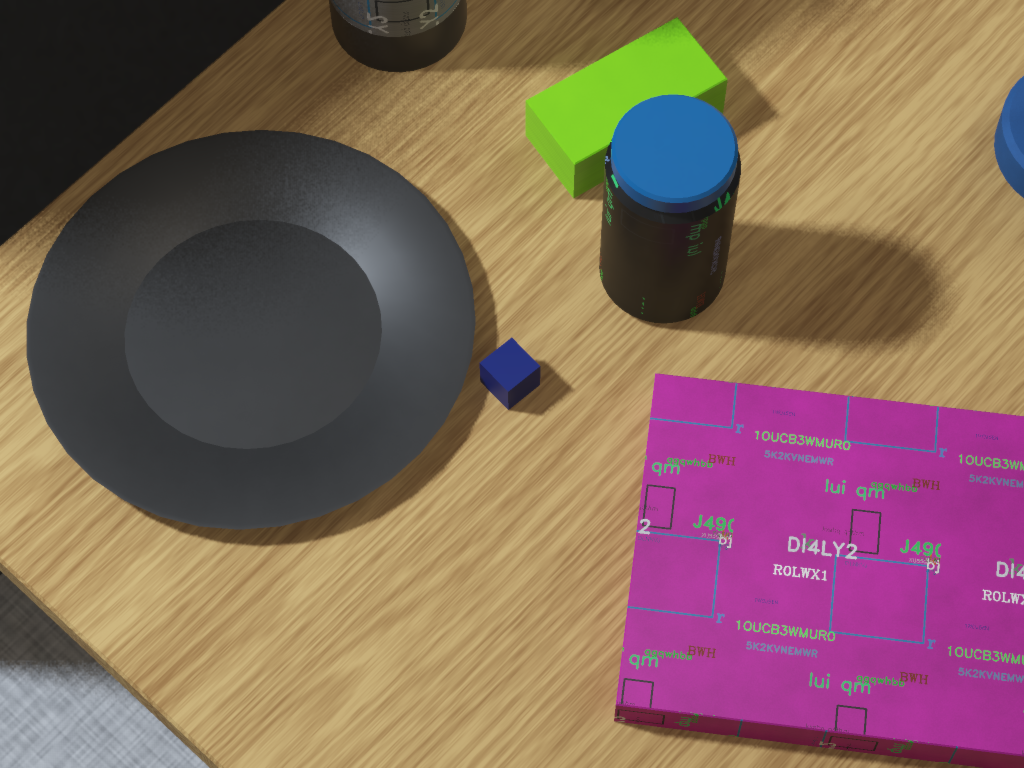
How far do you reckon the spot at (785,726) is from the plate at (250,329)? Answer in a sentence. distance from the spot at (785,726) to the plate at (250,329) is roughly 0.40 meters
distance the cube at (510,373) and the jar at (668,208)
Answer in a sentence. The cube at (510,373) and the jar at (668,208) sit about 0.15 meters from each other.
Has the jar at (668,208) got more than 0.7 meters of space between it and the camera? Yes
Distance from camera to the block at (608,92): does it exceed 2 meters? No
Depth estimate for the cube at (510,373), please. Answer in a sentence. The distance between the camera and the cube at (510,373) comes out to 1.42 meters.
